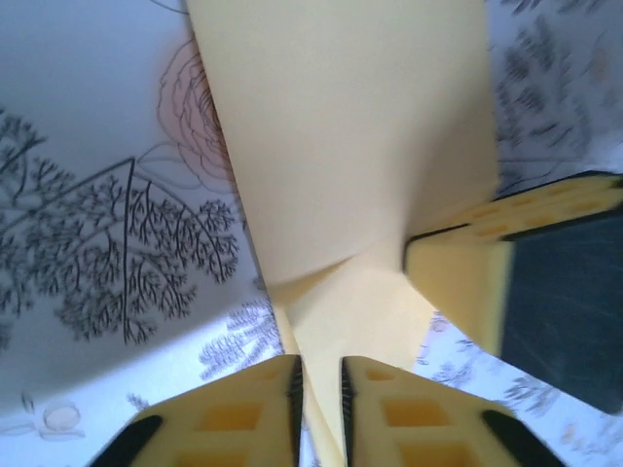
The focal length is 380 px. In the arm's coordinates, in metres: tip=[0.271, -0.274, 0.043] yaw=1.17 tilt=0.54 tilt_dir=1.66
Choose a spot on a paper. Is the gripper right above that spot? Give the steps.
Paper: pixel (355, 107)
Going straight down, the gripper lands at: (278, 327)
Gap right in the image: about 0.027 m
Gap up in the image: about 0.066 m
Image right, in the arm's axes = (cos(yaw), sin(yaw)) = (cos(1.17), sin(1.17)) = (0.390, 0.921)
Image up, in the arm's axes = (-sin(yaw), cos(yaw)) = (-0.921, 0.390)
Move = gap right * image right + gap up * image up = 0.027 * (0.390, 0.921) + 0.066 * (-0.921, 0.390) = (-0.050, 0.051) m
Target = tip + move = (0.271, -0.274) + (-0.050, 0.051) = (0.221, -0.223) m
Length of the move = sqrt((-0.050)^2 + 0.051^2) = 0.071 m
Lined up (within 0.02 m)? 0.071 >= 0.02, so no
